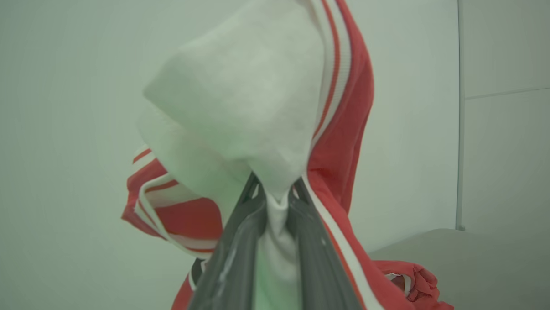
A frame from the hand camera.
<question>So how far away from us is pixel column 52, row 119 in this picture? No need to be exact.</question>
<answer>About 41cm</answer>
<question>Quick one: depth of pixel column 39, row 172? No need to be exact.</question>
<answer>About 40cm</answer>
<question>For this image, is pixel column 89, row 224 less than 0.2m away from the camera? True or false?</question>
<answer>False</answer>
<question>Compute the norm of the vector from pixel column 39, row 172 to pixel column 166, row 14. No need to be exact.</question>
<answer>About 43cm</answer>
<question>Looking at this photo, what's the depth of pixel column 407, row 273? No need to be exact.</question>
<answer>About 49cm</answer>
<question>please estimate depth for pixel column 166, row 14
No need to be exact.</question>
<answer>About 51cm</answer>
